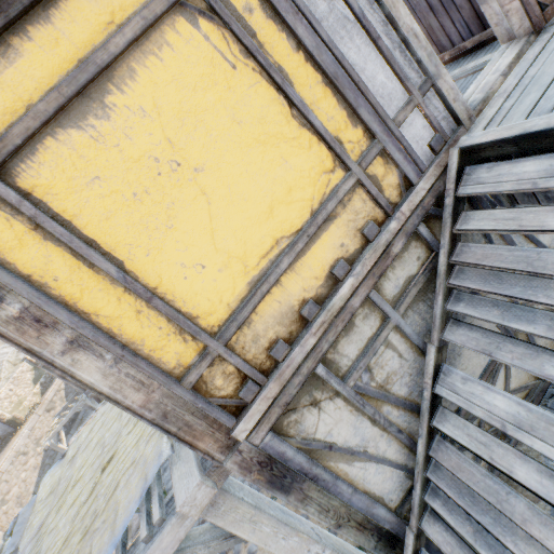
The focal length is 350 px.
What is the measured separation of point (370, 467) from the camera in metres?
3.33

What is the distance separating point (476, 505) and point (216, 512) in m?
2.09

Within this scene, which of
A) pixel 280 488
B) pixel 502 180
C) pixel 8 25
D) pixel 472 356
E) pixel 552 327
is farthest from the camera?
pixel 472 356

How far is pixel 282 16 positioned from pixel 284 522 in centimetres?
413

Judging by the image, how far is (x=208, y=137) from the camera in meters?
2.34

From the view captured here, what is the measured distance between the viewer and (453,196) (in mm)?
3010

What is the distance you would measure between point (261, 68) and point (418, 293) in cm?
235

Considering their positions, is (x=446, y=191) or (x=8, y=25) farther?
(x=446, y=191)

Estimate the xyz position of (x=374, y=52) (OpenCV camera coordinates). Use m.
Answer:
(0.81, -1.87, 2.71)

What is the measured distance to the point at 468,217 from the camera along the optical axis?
117 inches

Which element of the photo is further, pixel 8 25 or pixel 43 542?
pixel 43 542

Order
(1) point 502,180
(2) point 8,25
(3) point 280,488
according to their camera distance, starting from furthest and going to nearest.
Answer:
(3) point 280,488, (1) point 502,180, (2) point 8,25

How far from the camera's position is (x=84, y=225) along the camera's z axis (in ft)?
7.05

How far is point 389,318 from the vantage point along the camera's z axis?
10.2 feet

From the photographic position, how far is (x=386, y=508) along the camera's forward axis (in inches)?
136

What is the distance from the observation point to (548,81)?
269 centimetres

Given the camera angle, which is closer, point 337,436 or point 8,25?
point 8,25

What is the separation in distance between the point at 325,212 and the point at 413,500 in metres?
2.89

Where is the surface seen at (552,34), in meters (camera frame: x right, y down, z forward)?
(2.60, -2.29, 3.06)

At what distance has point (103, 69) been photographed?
2.01 m

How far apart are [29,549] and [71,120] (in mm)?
4536

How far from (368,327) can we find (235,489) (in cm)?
178

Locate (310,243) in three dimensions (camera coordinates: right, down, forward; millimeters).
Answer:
(271, -279, 2768)
